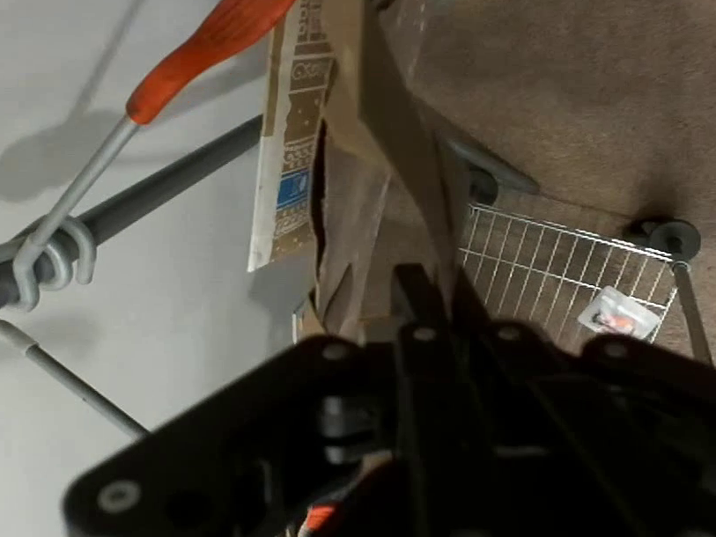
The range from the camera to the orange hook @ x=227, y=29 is twenty-eight centimetres.
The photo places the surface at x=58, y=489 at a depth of seventy-four centimetres.
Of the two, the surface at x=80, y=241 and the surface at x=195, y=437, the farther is the surface at x=80, y=241.
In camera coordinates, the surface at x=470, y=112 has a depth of one hundred thirty-six centimetres.
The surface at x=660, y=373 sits twelve centimetres from the camera.
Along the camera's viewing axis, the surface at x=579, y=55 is one hundred twenty-five centimetres out.
